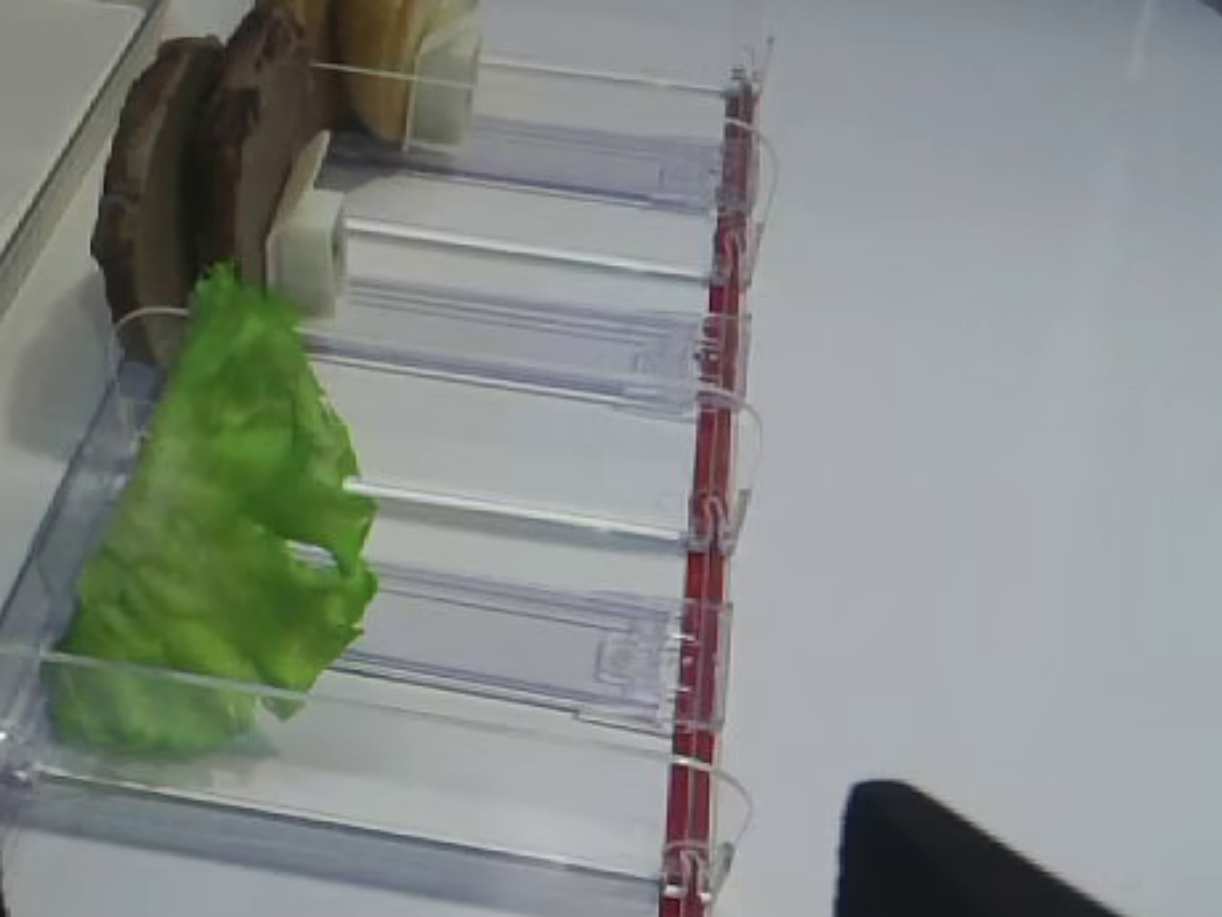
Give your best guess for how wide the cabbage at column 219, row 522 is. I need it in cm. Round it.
7cm
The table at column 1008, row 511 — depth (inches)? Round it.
15in
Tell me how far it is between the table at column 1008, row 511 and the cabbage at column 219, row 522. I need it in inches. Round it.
9in
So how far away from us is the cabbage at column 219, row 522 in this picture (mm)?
291mm
